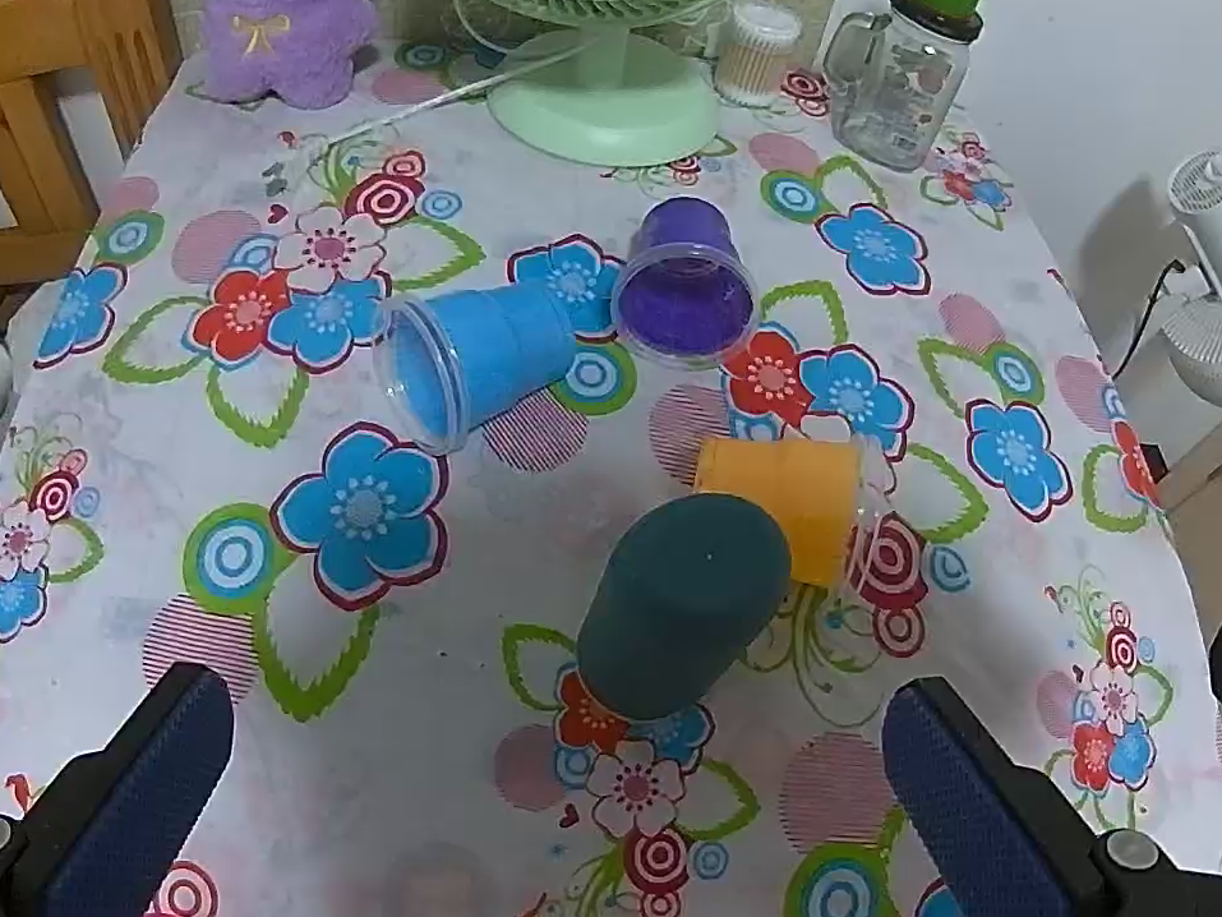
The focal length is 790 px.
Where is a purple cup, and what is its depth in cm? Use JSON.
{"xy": [683, 284], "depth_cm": 43.8}
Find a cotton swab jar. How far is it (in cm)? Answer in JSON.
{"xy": [760, 54], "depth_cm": 54.5}
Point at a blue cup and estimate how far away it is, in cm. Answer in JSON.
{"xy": [476, 360], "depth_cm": 35.0}
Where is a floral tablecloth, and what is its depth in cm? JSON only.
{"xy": [419, 782], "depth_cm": 30.5}
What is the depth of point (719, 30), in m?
0.587
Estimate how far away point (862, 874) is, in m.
0.292
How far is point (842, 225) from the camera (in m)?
0.515
